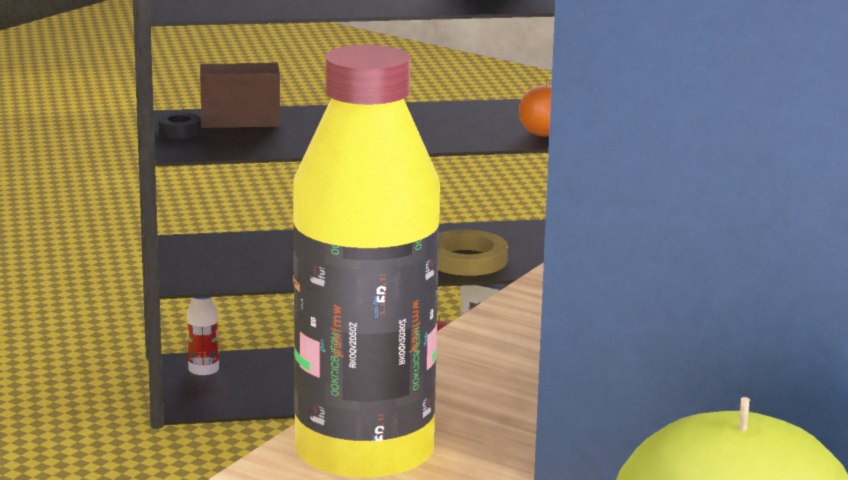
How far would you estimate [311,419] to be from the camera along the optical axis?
0.734 m

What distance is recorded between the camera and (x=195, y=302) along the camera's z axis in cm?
284.7

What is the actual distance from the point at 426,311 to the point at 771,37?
0.548 ft

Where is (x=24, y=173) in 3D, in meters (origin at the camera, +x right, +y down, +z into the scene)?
(-0.736, -0.123, 3.670)

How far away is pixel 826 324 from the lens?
2.163 ft

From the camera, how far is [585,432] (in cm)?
71.6

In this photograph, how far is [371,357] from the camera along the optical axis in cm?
71.6

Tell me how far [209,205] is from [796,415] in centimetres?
290.6

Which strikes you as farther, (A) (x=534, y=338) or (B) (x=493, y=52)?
(B) (x=493, y=52)

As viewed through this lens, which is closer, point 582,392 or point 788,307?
point 788,307

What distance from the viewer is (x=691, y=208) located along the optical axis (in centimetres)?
66.8

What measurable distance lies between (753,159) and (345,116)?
144mm

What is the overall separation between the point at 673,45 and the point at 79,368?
7.673 feet

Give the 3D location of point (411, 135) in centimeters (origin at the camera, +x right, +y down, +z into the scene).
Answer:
(-0.4, -3.7, 70.5)

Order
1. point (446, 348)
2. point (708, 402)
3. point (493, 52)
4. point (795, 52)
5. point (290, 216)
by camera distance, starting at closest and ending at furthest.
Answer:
1. point (795, 52)
2. point (708, 402)
3. point (446, 348)
4. point (290, 216)
5. point (493, 52)

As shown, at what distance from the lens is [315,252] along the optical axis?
2.322 ft

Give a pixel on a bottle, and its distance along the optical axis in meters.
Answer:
(365, 274), 0.704 meters

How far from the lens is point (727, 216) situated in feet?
2.175
